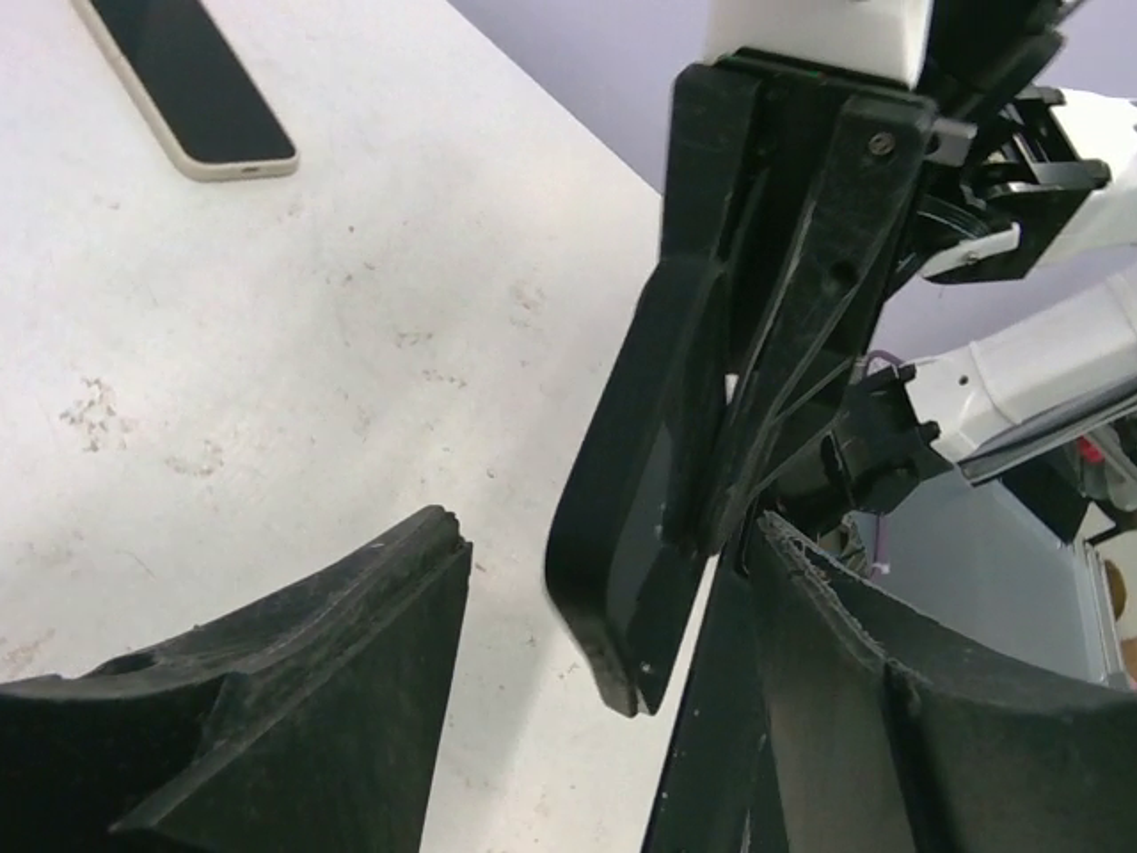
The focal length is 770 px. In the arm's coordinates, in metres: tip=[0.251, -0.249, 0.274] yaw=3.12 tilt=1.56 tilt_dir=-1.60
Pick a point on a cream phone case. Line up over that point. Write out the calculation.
Cream phone case: pixel (201, 169)
Where the gripper would land: (229, 787)
Offset right in the image ~ -0.121 m
Offset up in the image ~ 0.310 m
Image right, in the arm's axes = (cos(yaw), sin(yaw)) = (cos(3.12), sin(3.12)) = (-1.000, 0.022)
Image up, in the arm's axes = (-sin(yaw), cos(yaw)) = (-0.022, -1.000)
Move = offset right * image right + offset up * image up = -0.121 * (-1.000, 0.022) + 0.310 * (-0.022, -1.000) = (0.114, -0.313) m
Target = tip + move = (0.251, -0.249) + (0.114, -0.313) = (0.365, -0.562) m
Length of the move = sqrt(0.114**2 + (-0.313)**2) = 0.333 m
Lined up before the move (within 0.02 m)? 0.333 >= 0.02, so no
